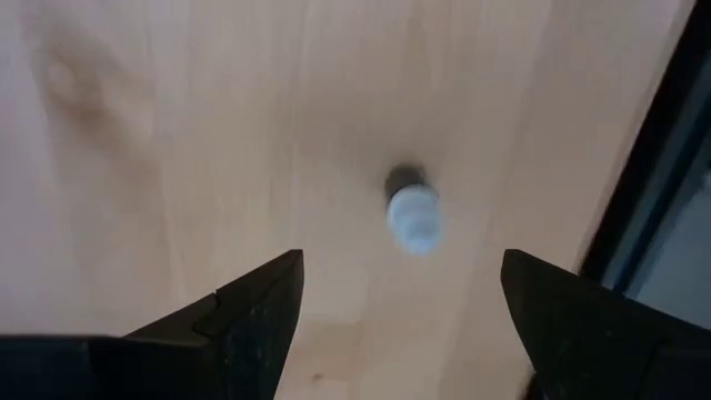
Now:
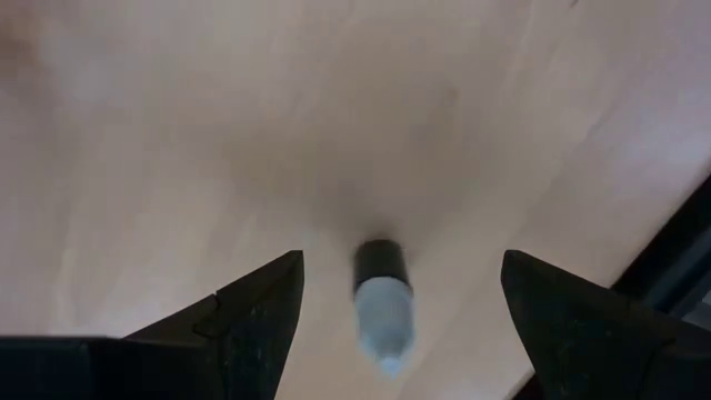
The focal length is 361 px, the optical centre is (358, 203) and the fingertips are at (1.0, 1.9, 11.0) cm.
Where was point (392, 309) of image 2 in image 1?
[420, 207]
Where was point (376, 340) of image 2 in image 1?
[408, 229]
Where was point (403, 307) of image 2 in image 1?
[429, 205]
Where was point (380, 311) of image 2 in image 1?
[410, 212]
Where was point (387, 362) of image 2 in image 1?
[416, 241]
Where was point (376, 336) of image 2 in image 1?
[407, 227]
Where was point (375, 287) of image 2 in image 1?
[403, 195]
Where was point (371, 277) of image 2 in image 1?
[398, 192]
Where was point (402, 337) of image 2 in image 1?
[431, 227]
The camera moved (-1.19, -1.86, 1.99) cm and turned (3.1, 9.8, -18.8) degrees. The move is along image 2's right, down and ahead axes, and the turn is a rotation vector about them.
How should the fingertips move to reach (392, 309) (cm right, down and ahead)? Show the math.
Same point in image 1: (420, 207)
Lens distortion: small
With the camera's turn undone = (420, 207) rotated by (-3.1, -9.8, 18.8) degrees = (351, 236)
Disparity in y = 236 - 309 = -73 px
Pixels from centre = 236 - 203 = 33 px
Depth = (focal length * move down - pixels from centre * move ahead) / disparity = (361 * (-1.86) - 33 * 1.99) / (-73) = (-671.46 - 65.67) / (-73) = -737.13 / (-73) = 10.1 cm
Right of the camera = (x - centre x) * depth / focal length = (392 - 358) * 10.1 / 361 = 1.0 cm
Down from the camera = (y - centre y) * depth / focal length = (309 - 203) * 10.1 / 361 = 3.0 cm
Offset = (right, down, depth) - fingertips = (1.0, 3.0, 10.1) - (1.0, 1.9, 11.0) = (0.0, 1.1, -0.9) cm
Would the fingertips close on that exact spot? yes
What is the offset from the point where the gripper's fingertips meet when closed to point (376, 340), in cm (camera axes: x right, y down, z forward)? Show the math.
Same point in image 1: (408, 229)
Lens distortion: small
With the camera's turn undone = (408, 229) rotated by (-3.1, -9.8, 18.8) degrees = (333, 253)
Disparity in y = 253 - 340 = -87 px
Pixels from centre = 253 - 203 = 50 px
Depth = (focal length * move down - pixels from centre * move ahead) / disparity = (361 * (-1.86) - 50 * 1.99) / (-87) = (-671.46 - 99.5) / (-87) = -770.96 / (-87) = 8.9 cm
Right of the camera = (x - centre x) * depth / focal length = (376 - 358) * 8.9 / 361 = 0.4 cm
Down from the camera = (y - centre y) * depth / focal length = (340 - 203) * 8.9 / 361 = 3.4 cm
Offset = (right, down, depth) - fingertips = (0.4, 3.4, 8.9) - (1.0, 1.9, 11.0) = (-0.6, 1.5, -2.1) cm
Would the fingertips close on that exact spot? yes
